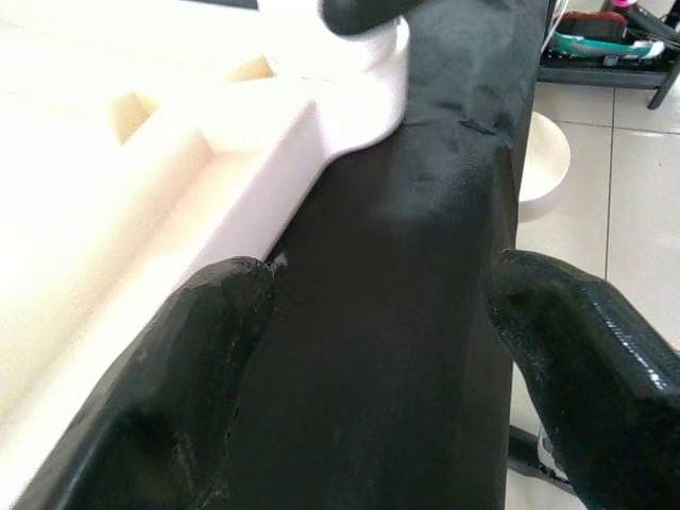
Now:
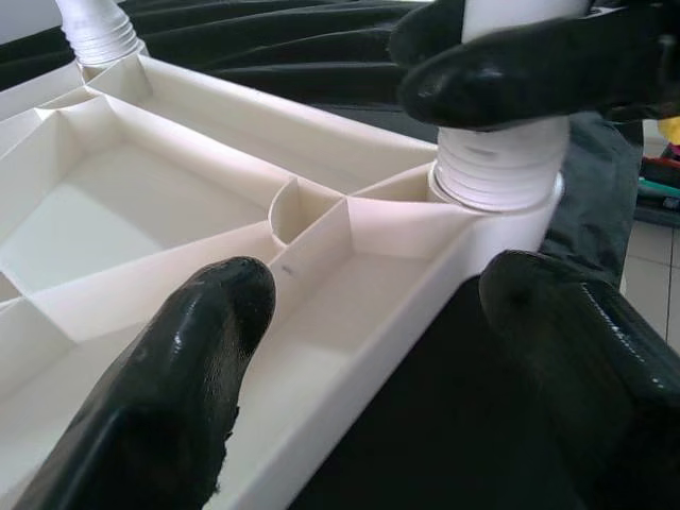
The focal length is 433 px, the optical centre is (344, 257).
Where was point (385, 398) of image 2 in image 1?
hidden
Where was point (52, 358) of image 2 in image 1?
out of view
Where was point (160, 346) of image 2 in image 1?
on the gripper
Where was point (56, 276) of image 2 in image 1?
out of view
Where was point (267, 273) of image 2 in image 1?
on the gripper
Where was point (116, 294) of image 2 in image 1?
out of view
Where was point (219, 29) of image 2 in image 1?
out of view
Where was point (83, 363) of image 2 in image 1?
out of view
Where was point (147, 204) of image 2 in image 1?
out of view
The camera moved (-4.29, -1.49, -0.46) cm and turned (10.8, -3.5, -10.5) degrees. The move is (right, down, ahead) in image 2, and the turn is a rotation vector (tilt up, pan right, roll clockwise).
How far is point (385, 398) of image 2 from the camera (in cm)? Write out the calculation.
In image 1: hidden, so can't triangulate
Depth ≈ 16.4 cm
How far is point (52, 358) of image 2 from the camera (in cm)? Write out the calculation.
In image 1: out of view, so can't triangulate
Depth ≈ 17.2 cm
